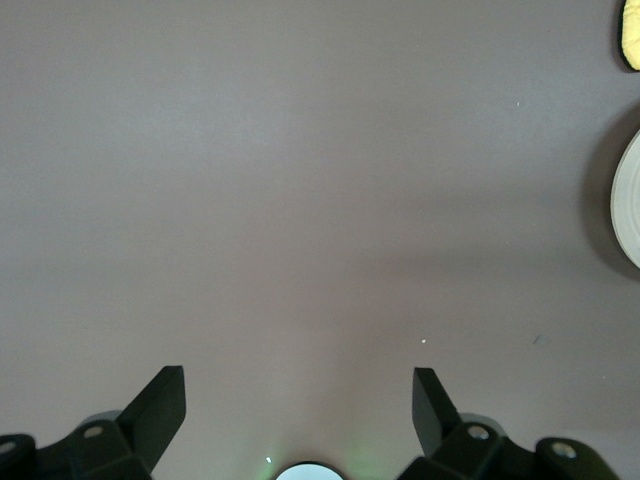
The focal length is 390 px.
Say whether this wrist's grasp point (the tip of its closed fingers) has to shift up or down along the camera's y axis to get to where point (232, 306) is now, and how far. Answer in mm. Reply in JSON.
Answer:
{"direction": "down", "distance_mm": 41}

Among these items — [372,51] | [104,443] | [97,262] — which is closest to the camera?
[104,443]

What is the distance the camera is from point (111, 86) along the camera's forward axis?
0.574 metres

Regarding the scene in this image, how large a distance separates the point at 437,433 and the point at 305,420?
0.634 metres

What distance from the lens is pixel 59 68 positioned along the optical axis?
0.571 metres

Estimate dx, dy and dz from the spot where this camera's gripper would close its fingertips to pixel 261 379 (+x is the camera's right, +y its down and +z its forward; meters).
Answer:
(-0.098, 0.174, 0.513)

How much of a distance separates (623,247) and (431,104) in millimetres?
368

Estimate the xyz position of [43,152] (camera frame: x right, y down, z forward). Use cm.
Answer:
(-43.7, -14.4, 60.0)

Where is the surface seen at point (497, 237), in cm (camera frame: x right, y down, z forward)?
(27.3, -1.1, 60.6)

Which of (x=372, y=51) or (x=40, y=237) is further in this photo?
(x=40, y=237)

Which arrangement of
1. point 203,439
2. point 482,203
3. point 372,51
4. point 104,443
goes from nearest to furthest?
point 104,443
point 372,51
point 482,203
point 203,439

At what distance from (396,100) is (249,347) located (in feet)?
1.517

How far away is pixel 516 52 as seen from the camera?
0.545m

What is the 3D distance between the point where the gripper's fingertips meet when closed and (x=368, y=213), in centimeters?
46.0

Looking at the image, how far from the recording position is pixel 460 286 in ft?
2.056

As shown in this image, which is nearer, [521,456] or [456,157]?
[521,456]

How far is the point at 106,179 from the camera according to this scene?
0.606 metres

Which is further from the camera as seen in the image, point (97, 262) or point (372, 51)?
point (97, 262)

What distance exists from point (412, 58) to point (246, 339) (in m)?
0.512

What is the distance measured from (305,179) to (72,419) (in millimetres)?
618

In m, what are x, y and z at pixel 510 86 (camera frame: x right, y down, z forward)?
(0.270, -0.228, 0.555)

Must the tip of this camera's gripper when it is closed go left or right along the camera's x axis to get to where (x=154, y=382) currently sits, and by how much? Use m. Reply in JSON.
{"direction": "left", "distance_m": 0.049}

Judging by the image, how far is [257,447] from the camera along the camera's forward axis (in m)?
0.709

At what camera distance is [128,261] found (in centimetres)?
63.6

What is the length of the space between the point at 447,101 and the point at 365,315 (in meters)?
0.354

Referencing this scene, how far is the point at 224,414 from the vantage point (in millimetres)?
696

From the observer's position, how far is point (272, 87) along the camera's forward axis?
566 mm
